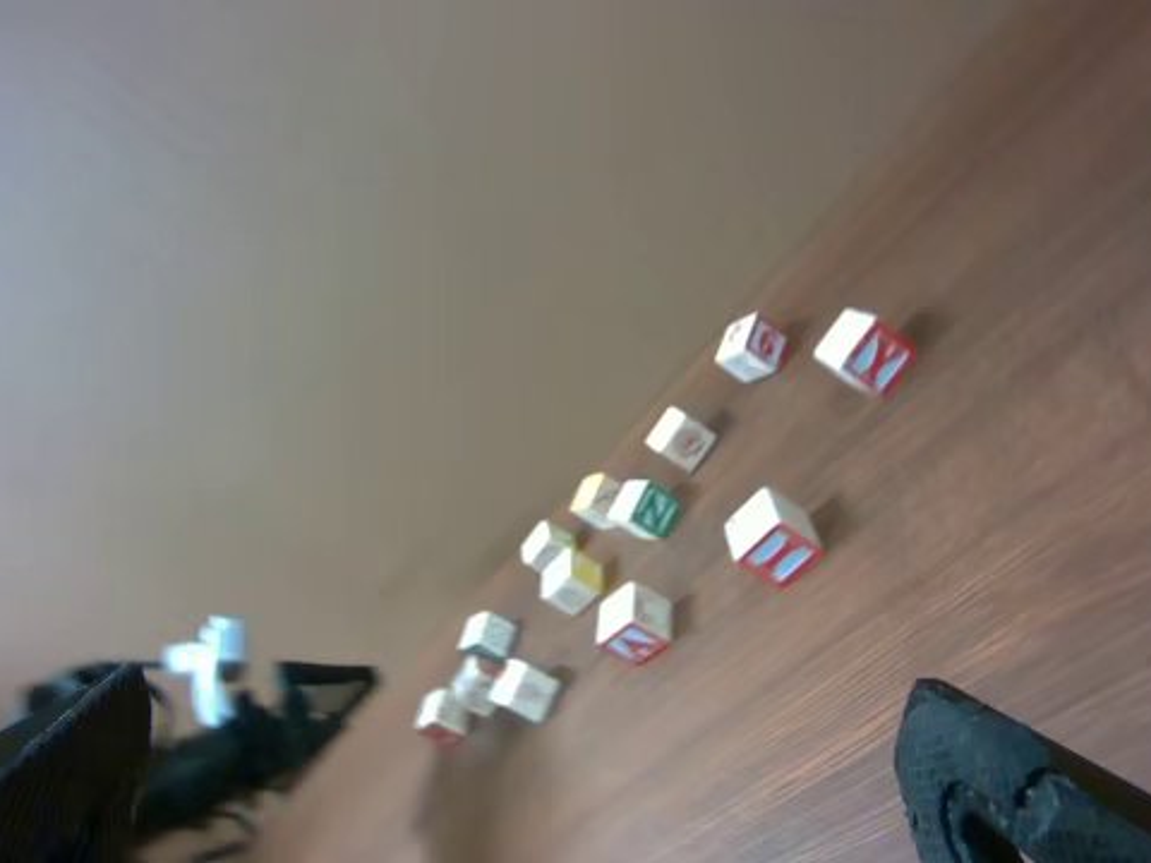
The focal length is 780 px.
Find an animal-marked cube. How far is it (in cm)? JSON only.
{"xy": [768, 528], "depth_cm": 35.5}
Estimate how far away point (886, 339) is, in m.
0.37
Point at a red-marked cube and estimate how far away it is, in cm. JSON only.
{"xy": [636, 610], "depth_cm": 42.6}
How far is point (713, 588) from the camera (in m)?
0.42
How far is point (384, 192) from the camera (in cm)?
56.6
